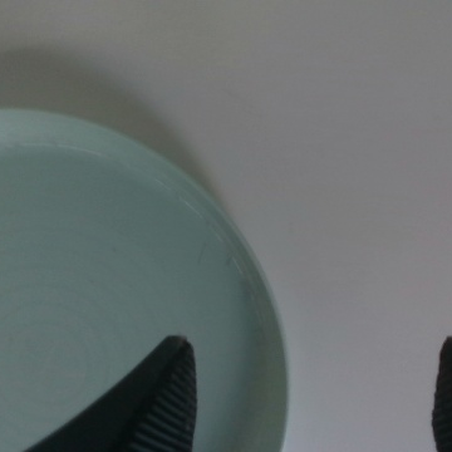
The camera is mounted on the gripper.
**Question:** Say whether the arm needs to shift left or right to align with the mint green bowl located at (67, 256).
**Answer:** Left.

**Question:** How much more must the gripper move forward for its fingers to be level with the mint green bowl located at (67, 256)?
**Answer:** 3.5 inches.

